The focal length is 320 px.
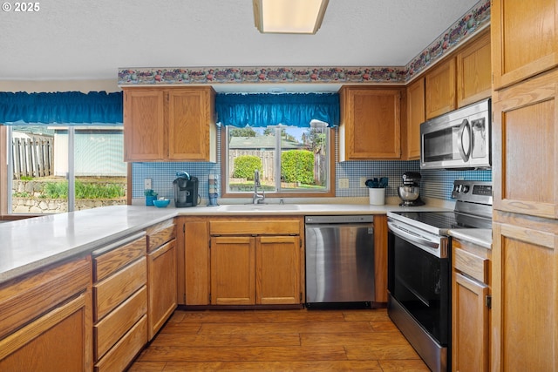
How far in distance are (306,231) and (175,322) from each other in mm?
1280

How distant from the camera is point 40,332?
1.14 metres

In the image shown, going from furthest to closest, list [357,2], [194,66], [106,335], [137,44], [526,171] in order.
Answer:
[194,66], [137,44], [357,2], [106,335], [526,171]

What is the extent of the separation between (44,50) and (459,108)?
125 inches

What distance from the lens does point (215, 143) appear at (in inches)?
131

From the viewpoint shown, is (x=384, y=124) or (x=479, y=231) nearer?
(x=479, y=231)

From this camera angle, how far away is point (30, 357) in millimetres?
1095

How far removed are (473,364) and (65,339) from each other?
1.80m

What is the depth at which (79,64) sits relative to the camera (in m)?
2.87

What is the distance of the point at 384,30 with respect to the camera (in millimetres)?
2275

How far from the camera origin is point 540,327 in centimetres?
108

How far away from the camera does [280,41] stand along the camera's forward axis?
2424 millimetres

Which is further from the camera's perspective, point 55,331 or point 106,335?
point 106,335

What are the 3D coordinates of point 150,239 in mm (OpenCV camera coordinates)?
(-862, 357, 2156)

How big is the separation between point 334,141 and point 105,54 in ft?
7.34

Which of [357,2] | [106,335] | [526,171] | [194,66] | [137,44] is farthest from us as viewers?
[194,66]

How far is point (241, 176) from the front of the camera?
3.43 meters

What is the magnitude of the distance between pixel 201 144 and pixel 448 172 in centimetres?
222

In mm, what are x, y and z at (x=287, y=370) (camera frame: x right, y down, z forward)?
(49, 1104, 1920)

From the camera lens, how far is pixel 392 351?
2121mm

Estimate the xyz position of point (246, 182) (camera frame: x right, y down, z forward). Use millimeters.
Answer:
(-349, -37, 3432)

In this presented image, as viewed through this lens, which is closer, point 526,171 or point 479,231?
point 526,171

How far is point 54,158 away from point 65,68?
40.4 inches
